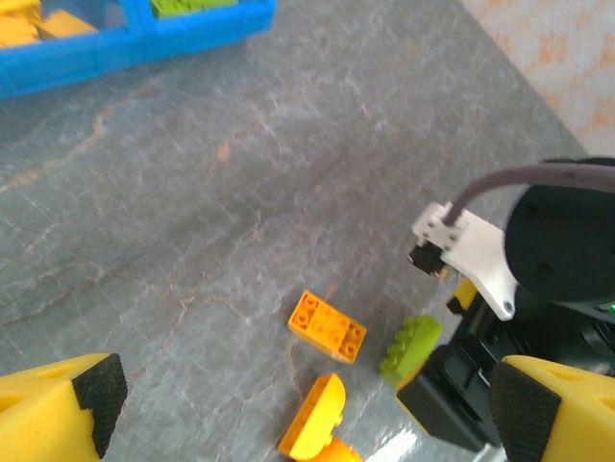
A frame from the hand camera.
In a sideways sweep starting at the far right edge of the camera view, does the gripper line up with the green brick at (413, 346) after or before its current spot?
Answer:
before
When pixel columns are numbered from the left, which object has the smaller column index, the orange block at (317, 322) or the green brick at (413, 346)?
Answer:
the orange block
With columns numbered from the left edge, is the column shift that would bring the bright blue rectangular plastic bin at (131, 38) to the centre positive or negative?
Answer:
positive
